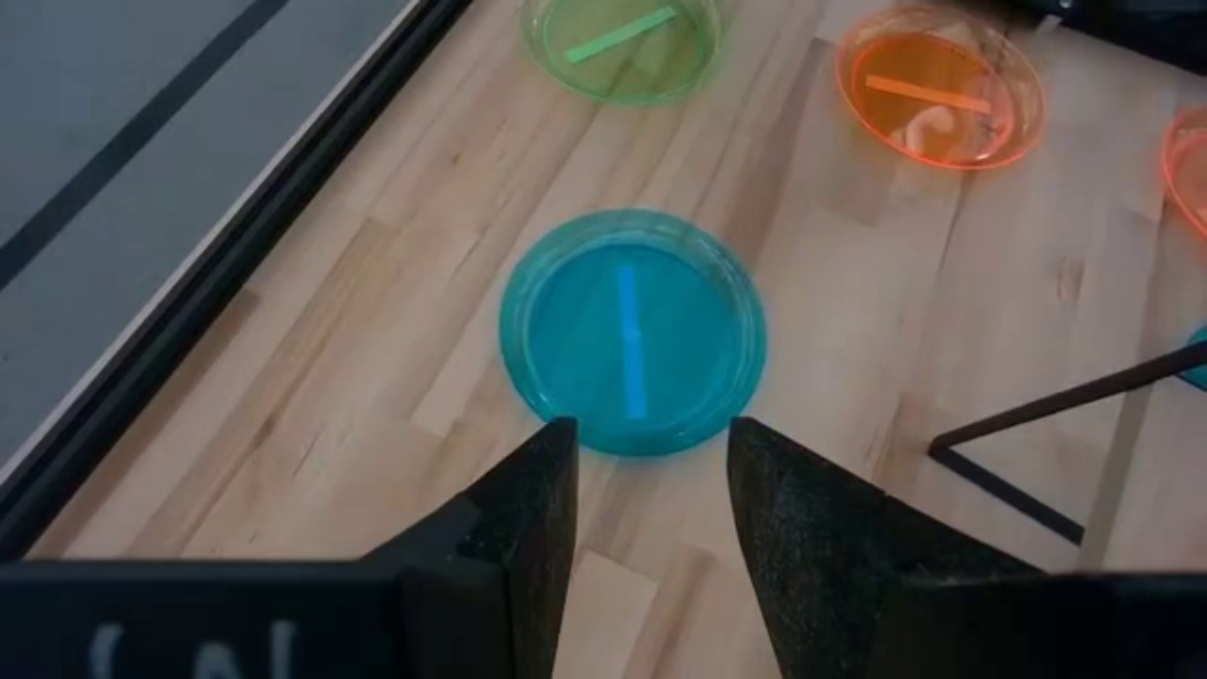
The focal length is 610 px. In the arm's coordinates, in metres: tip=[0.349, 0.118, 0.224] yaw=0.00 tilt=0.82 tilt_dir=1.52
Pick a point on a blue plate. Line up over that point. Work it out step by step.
Blue plate: pixel (630, 323)
Going straight down, the gripper lands at: (603, 583)
Gap right in the picture ≈ 0.016 m
Gap up in the picture ≈ 0.147 m
Picture right, in the arm's axes = (cos(yaw), sin(yaw)) = (cos(0.00), sin(0.00)) = (1.000, 0.000)
Picture up, in the arm's axes = (-sin(yaw), cos(yaw)) = (0.000, 1.000)
Move = gap right * picture right + gap up * picture up = 0.016 * (1.000, 0.000) + 0.147 * (0.000, 1.000) = (0.016, 0.147) m
New position = tip + move = (0.349, 0.118) + (0.016, 0.147) = (0.365, 0.265) m
Length of the move = sqrt(0.016^2 + 0.147^2) = 0.148 m
Lined up already (within 0.02 m)? 0.148 >= 0.02, so no
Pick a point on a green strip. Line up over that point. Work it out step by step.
Green strip: pixel (576, 55)
Going straight down, the gripper lands at: (603, 583)
Gap right in the picture ≈ -0.024 m
Gap up in the picture ≈ 0.364 m
Picture right, in the arm's axes = (cos(yaw), sin(yaw)) = (cos(0.00), sin(0.00)) = (1.000, 0.000)
Picture up, in the arm's axes = (-sin(yaw), cos(yaw)) = (0.000, 1.000)
Move = gap right * picture right + gap up * picture up = -0.024 * (1.000, 0.000) + 0.364 * (0.000, 1.000) = (-0.024, 0.364) m
New position = tip + move = (0.349, 0.118) + (-0.024, 0.364) = (0.325, 0.482) m
Length of the move = sqrt((-0.024)^2 + 0.364^2) = 0.365 m
Lined up already (within 0.02 m)? 0.365 >= 0.02, so no
